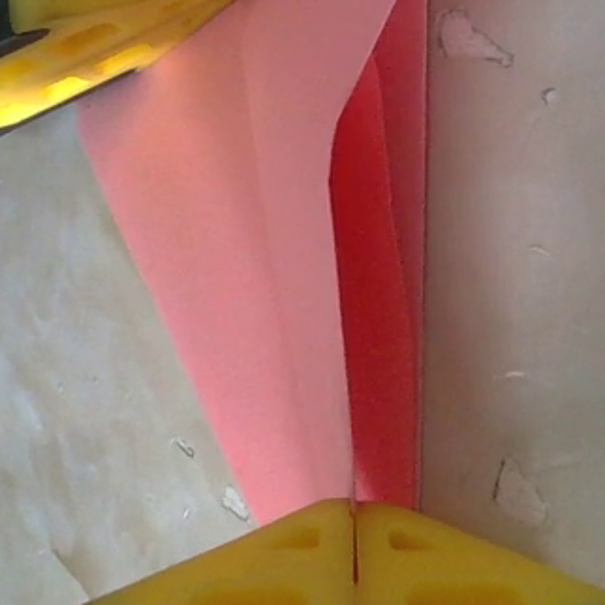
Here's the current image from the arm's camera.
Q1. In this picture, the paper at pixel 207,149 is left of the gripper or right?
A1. left

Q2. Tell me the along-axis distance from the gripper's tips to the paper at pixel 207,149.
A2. 5.5 centimeters

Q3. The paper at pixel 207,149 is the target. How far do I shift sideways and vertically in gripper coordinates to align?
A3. left: 2.5 centimeters / up: 3.4 centimeters

